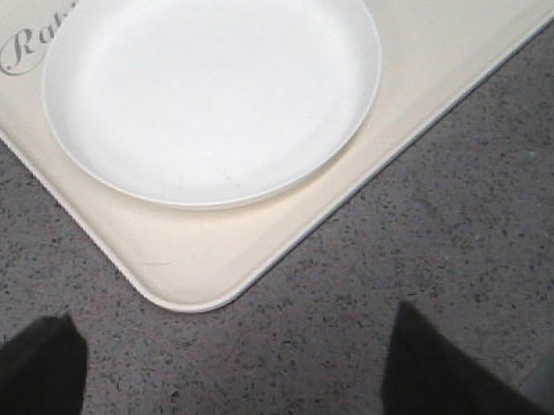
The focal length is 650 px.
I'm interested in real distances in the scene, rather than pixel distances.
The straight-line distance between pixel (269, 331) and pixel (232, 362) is 0.022 meters.
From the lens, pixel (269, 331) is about 0.295 meters away.
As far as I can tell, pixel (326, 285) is 0.305 meters from the camera.
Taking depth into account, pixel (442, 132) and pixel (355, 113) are 0.046 meters apart.
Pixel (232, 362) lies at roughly 0.289 meters from the camera.
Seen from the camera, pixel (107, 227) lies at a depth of 0.323 meters.
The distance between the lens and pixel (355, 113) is 0.343 meters.
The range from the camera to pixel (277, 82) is 0.364 meters.
